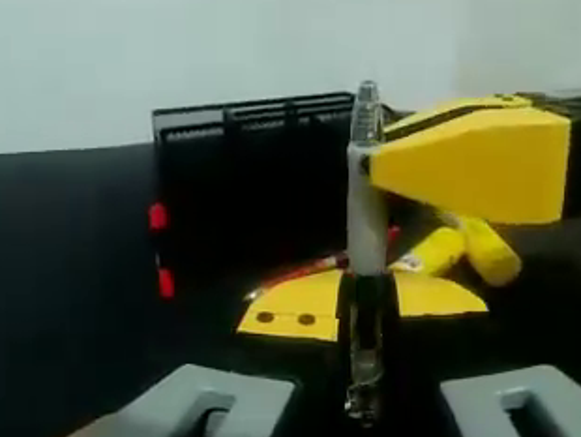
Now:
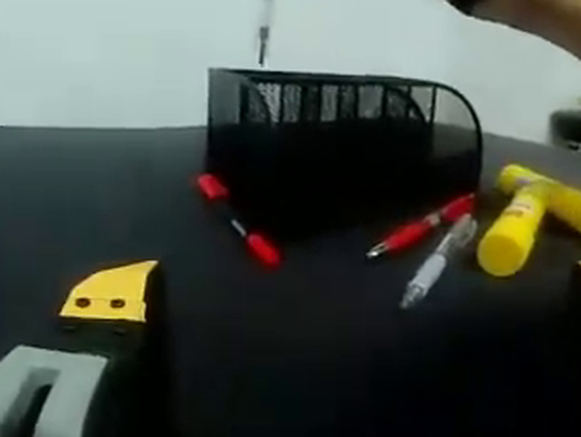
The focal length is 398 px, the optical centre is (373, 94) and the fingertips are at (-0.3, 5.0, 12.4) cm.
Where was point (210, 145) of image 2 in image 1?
[157, 179]
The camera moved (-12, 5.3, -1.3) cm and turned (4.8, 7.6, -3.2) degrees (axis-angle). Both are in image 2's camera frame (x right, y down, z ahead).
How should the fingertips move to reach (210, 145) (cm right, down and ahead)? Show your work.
Same point in image 1: (157, 179)
Lens distortion: too large to triangulate
Estimated depth ≈ 32.1 cm
Right of the camera ≈ -14.1 cm
Down from the camera ≈ 4.4 cm
From the fingertips = (right, down, depth) − fingertips = (-14.1, 4.4, 32.1) − (-0.3, 5.0, 12.4) = (-13.8, -0.6, 19.7) cm
If I closed now, would that point be between the fingertips? no
